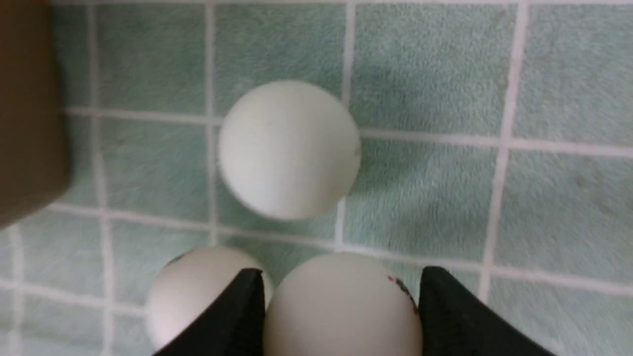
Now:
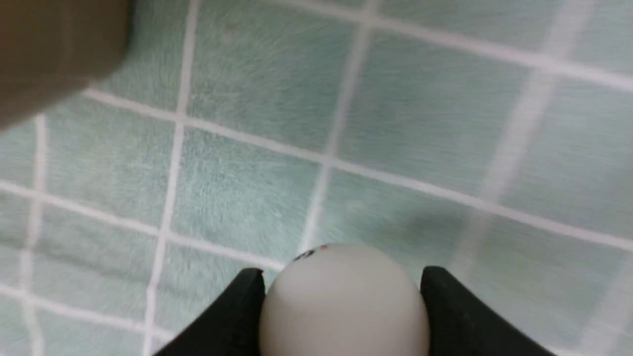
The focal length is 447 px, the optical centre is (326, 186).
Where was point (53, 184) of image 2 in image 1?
[27, 276]
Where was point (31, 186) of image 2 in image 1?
[13, 279]
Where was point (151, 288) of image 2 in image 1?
[105, 351]
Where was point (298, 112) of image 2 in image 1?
[182, 194]
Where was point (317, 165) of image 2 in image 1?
[206, 234]
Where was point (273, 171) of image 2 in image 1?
[175, 243]
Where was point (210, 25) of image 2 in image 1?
[110, 141]
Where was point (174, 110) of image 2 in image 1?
[97, 207]
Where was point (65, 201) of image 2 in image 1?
[37, 288]
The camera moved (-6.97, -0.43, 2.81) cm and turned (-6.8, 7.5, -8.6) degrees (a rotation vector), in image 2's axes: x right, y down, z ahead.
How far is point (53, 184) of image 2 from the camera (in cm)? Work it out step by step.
Same point in image 1: (27, 276)
Lens distortion: small
Corrected for the turn = (27, 276) rotated by (6.8, -7.5, 8.6) degrees = (-69, 174)
Parallax in x = -69 - 53 = -122 px
Pixels from centre = -69 - 326 = -395 px
Depth = (focal length · move right - pixels from centre · move ahead) / parallax = (447 · (-6.97) - (-395) · 2.81) / (-122) = (-3115.59 - (-1109.95)) / (-122) = -2005.64 / (-122) = 16.4 cm
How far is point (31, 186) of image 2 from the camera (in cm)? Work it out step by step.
Same point in image 1: (13, 279)
Lens distortion: small
Corrected for the turn = (13, 279) rotated by (6.8, -7.5, 8.6) degrees = (-87, 175)
Parallax in x = -87 - 31 = -118 px
Pixels from centre = -87 - 326 = -413 px
Depth = (focal length · move right - pixels from centre · move ahead) / parallax = (447 · (-6.97) - (-413) · 2.81) / (-118) = (-3115.59 - (-1160.53)) / (-118) = -1955.06 / (-118) = 16.6 cm
